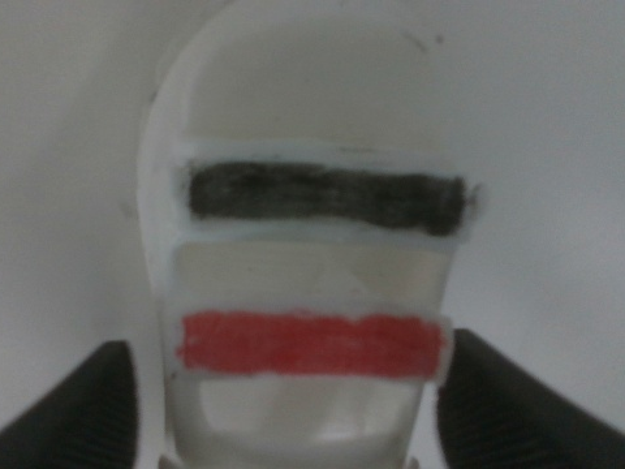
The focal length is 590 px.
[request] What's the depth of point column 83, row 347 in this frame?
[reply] about 13.7 cm
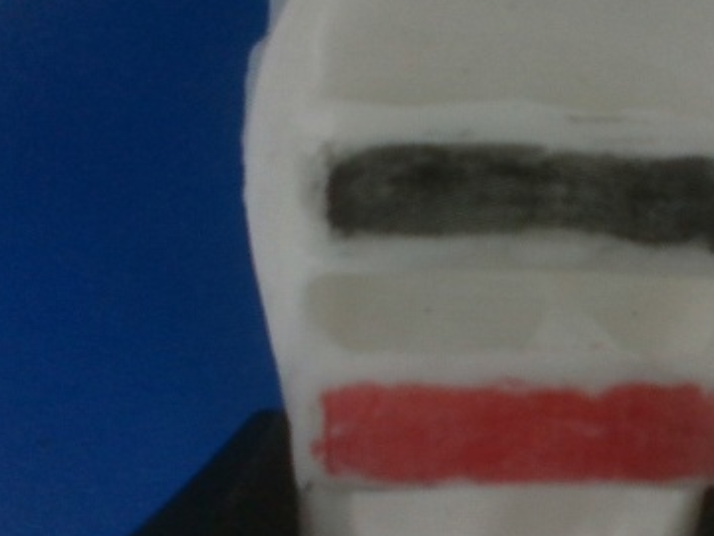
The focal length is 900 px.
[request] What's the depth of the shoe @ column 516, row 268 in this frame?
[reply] about 8.6 cm
